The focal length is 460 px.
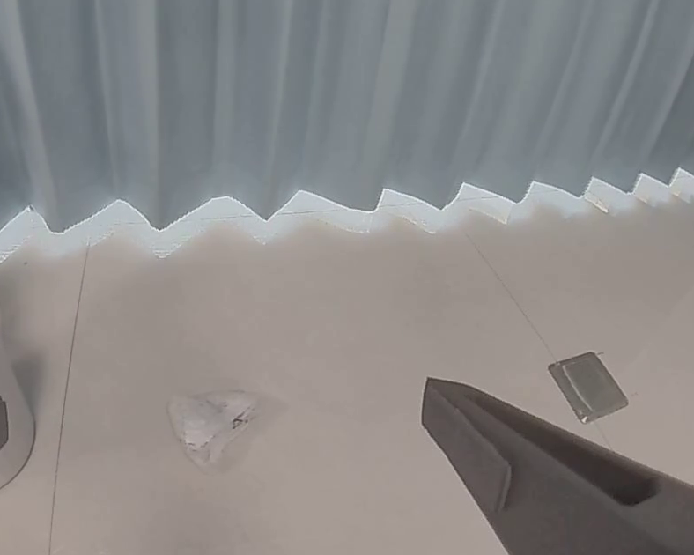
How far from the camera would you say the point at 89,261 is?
73.8 cm

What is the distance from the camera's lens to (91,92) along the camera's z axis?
0.632 metres

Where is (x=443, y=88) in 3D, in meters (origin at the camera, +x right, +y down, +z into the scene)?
(0.187, -0.332, 0.796)

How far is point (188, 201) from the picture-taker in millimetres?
818

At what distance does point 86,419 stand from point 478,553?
1.726 feet

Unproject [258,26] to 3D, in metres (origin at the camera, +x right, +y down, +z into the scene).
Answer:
(-0.126, -0.394, 0.641)

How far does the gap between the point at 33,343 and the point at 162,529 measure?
356 millimetres

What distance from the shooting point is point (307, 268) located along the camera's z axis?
81.2 cm

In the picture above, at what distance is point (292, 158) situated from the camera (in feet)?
2.690

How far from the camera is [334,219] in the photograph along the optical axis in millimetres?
913

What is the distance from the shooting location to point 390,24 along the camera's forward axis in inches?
26.58

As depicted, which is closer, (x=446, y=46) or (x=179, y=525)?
(x=179, y=525)

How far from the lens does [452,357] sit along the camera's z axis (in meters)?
0.728

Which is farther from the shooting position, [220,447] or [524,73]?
[524,73]

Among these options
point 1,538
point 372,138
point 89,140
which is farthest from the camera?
point 372,138

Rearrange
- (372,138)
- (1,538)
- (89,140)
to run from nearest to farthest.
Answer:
1. (1,538)
2. (89,140)
3. (372,138)

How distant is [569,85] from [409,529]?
822mm

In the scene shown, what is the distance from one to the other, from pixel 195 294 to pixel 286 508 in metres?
0.366

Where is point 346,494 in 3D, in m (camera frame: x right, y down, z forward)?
(0.009, 0.268, 0.564)

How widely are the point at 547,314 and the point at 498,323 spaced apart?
0.325 ft

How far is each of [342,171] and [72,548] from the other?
2.463 ft

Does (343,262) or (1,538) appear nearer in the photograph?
(1,538)

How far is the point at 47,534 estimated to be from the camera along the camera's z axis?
44.1 centimetres
